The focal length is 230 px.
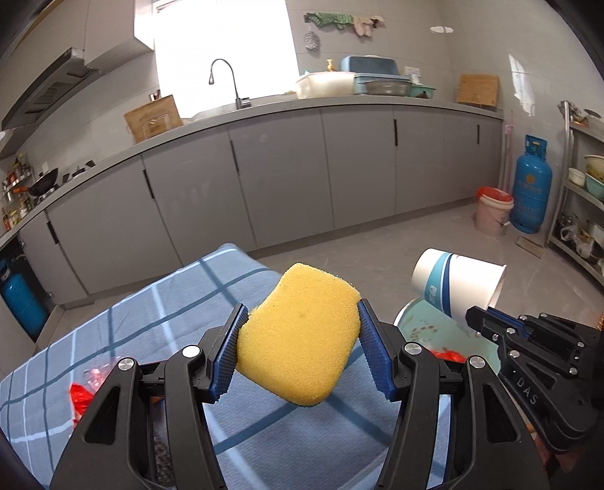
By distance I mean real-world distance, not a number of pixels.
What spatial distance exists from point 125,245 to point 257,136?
2.874 ft

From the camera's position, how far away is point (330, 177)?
1103 mm

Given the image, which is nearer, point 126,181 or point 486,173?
point 126,181

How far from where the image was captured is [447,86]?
1.436m

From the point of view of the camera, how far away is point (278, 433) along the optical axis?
0.511ft

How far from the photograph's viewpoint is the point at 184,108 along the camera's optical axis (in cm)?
117.8

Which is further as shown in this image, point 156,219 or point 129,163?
point 156,219

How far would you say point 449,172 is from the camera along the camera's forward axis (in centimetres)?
124.9

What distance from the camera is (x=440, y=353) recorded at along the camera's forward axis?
395 millimetres

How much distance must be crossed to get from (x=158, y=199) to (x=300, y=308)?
3.576ft

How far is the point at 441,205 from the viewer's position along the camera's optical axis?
1.384m

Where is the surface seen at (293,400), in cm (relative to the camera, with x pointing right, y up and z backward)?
(-0.2, -6.4, -8.3)

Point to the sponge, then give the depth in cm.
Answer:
(300, 334), 10.1 cm

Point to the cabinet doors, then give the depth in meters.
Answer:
(279, 181), 1.052 meters

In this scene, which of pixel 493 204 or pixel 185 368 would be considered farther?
pixel 493 204

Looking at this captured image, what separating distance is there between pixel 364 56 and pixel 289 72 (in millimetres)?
506

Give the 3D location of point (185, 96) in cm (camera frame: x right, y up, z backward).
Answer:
(-73.6, 97.6, -113.9)

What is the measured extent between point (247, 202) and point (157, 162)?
1.555ft

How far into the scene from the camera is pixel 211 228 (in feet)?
3.552
